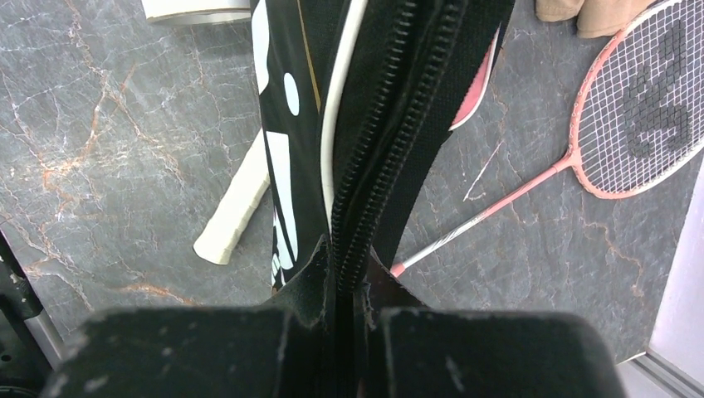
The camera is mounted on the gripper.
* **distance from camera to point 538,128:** 35.0 centimeters
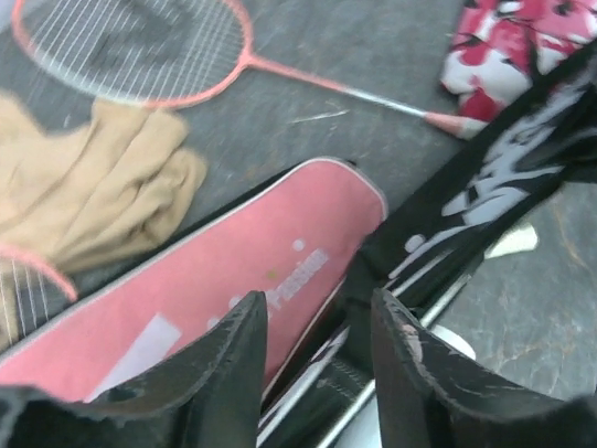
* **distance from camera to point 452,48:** 58.9 centimeters
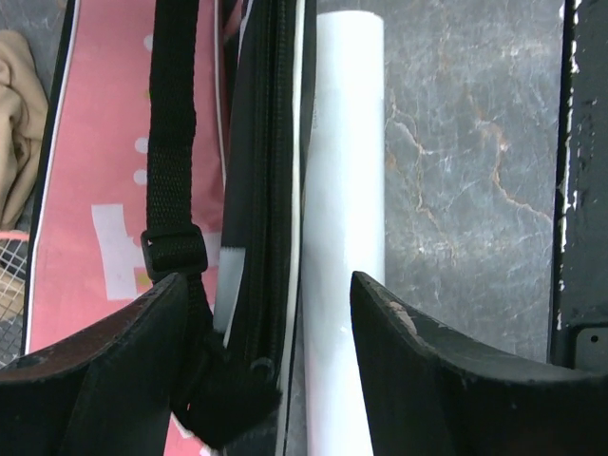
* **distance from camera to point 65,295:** 32.4 centimeters
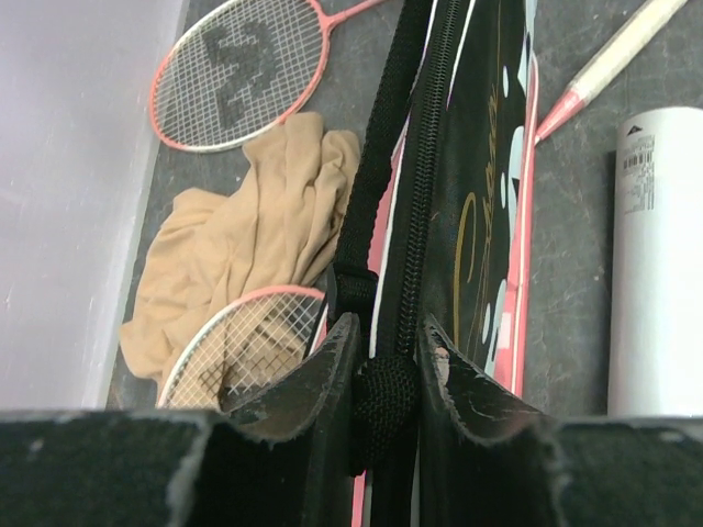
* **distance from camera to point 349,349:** 11.2 centimeters
